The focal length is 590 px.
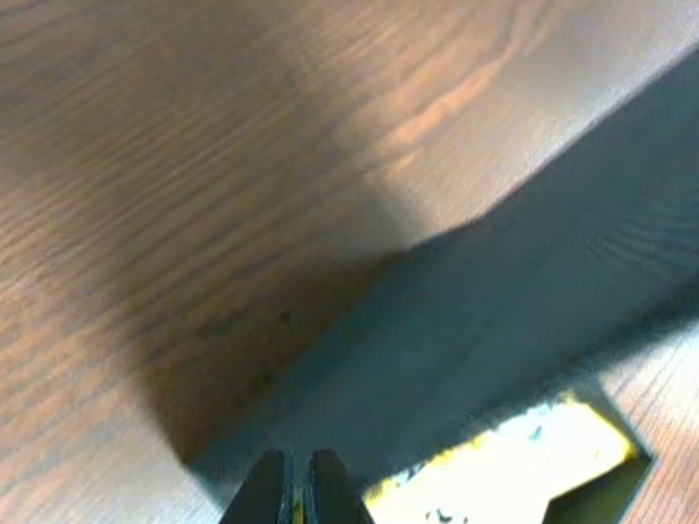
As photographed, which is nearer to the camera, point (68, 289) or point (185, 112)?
point (68, 289)

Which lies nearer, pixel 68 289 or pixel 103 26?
pixel 68 289

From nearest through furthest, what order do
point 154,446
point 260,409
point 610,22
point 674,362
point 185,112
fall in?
point 154,446
point 260,409
point 185,112
point 674,362
point 610,22

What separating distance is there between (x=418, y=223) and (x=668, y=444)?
27.6 centimetres

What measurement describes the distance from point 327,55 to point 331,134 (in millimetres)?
57

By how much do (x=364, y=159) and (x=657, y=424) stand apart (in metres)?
0.316

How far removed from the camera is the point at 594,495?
0.354m

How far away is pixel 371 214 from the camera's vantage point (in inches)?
15.70

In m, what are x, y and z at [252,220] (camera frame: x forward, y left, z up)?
(0.359, 0.060, 0.026)

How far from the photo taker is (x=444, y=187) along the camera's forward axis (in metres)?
0.432

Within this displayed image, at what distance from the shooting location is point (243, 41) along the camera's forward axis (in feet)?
1.243

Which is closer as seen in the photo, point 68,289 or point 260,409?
point 68,289

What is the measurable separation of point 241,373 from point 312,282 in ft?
0.237

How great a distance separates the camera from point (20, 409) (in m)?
0.281

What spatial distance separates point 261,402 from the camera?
334mm

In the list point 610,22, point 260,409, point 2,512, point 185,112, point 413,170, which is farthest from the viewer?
point 610,22

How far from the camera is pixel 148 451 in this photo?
306 millimetres

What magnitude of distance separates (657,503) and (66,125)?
1.624ft

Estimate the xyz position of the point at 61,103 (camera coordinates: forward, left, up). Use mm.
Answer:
(318, 161, 89)

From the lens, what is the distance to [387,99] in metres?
0.423

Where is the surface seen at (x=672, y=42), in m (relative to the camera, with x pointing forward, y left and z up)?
(0.590, -0.304, 0.208)

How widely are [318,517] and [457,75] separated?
16.99 inches

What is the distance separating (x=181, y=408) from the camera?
12.54 inches
